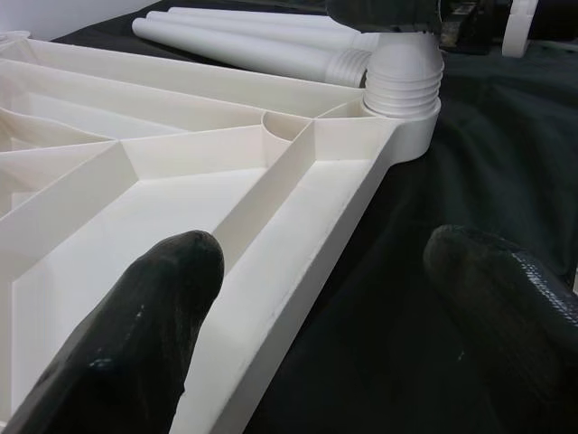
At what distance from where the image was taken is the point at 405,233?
0.20 metres

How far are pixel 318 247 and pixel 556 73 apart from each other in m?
0.32

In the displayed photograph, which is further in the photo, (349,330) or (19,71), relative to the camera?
(19,71)

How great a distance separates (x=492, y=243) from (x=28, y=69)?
42.8 centimetres

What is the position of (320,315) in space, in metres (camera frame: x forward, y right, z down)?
(0.169, 0.012, 0.044)

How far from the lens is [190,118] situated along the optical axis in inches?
11.18

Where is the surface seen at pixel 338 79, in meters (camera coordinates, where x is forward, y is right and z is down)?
(0.287, 0.035, -0.111)

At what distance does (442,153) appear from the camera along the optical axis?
0.25 meters

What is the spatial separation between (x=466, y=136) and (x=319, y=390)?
0.21 m

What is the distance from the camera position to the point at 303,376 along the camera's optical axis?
14.8 centimetres

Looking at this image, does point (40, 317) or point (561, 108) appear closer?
point (40, 317)

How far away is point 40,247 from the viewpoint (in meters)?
0.20

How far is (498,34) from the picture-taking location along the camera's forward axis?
0.614 feet

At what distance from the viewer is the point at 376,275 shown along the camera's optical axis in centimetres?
18.3

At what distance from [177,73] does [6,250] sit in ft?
0.66

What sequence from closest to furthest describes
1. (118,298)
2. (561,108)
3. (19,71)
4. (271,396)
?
(118,298) < (271,396) < (561,108) < (19,71)

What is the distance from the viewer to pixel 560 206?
210mm

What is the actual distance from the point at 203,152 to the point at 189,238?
16.5 cm

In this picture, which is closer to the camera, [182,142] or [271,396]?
[271,396]

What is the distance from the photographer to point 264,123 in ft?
0.80

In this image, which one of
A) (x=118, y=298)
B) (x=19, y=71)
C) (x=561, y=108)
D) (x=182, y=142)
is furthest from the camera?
(x=19, y=71)

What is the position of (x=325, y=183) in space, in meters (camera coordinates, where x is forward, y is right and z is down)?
(0.230, 0.020, -0.023)

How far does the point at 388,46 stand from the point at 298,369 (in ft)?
0.62
